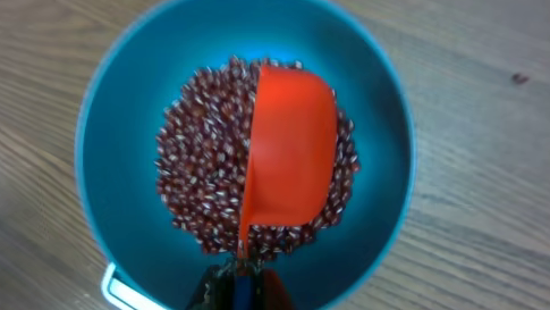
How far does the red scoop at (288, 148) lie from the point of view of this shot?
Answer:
4.8 inches.
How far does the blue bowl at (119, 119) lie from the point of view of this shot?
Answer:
8.3 inches.
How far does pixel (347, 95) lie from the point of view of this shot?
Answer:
8.6 inches.
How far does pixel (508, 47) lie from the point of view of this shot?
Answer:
10.1 inches.
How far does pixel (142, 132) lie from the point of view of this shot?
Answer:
9.0 inches.
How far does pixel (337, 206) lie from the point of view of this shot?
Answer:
8.6 inches.
